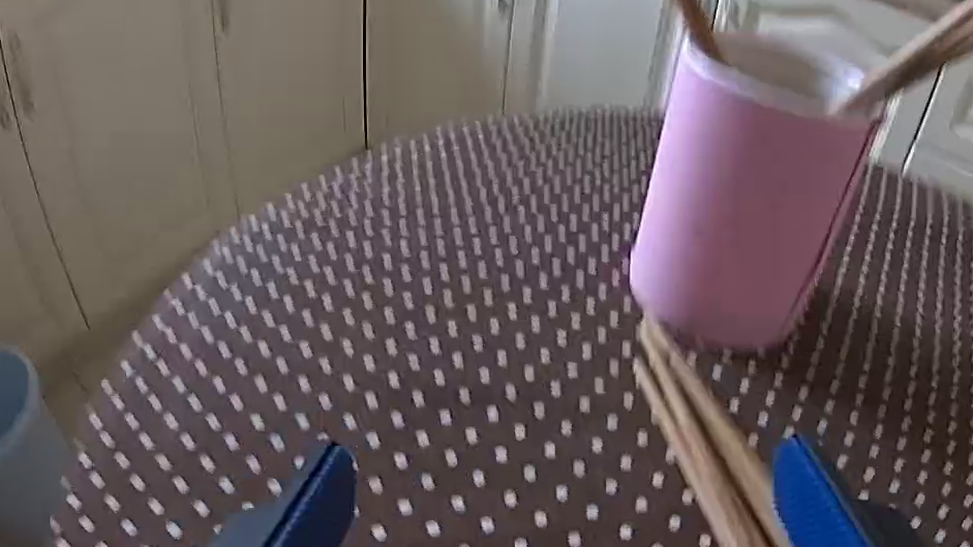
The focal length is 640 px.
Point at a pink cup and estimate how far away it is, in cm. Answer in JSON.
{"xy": [754, 185], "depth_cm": 21.5}
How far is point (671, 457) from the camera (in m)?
0.213
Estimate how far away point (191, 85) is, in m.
1.029
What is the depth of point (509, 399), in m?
0.226
